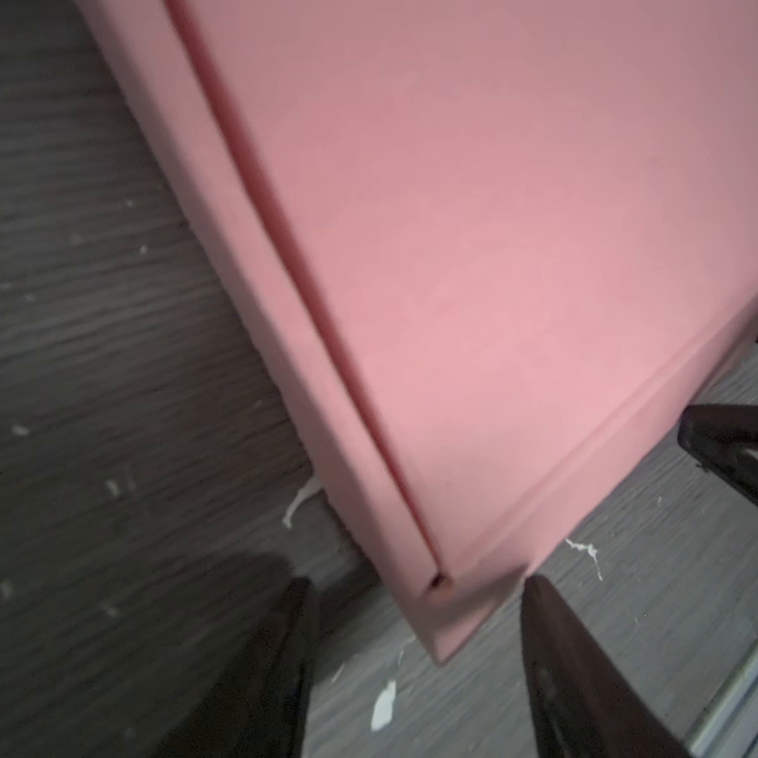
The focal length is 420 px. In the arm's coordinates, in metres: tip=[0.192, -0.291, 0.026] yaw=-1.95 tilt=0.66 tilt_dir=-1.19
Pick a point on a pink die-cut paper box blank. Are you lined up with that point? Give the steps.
Pink die-cut paper box blank: at (494, 198)
Going straight down, the gripper lands at: (379, 573)
Offset right in the picture ≈ 0.002 m
Offset up in the picture ≈ 0.077 m
Picture right, in the arm's axes = (cos(yaw), sin(yaw)) = (cos(-1.95), sin(-1.95)) = (-0.370, -0.929)
Picture up, in the arm's axes = (-sin(yaw), cos(yaw)) = (0.929, -0.370)
Move = offset right × picture right + offset up × picture up = 0.002 × (-0.370, -0.929) + 0.077 × (0.929, -0.370) = (0.071, -0.030) m
Goal = tip + move = (0.192, -0.291) + (0.071, -0.030) = (0.263, -0.321) m
Distance to move = √(0.071² + (-0.030)²) = 0.077 m
Lined up (within 0.02 m)? 0.077 ≥ 0.02, so no
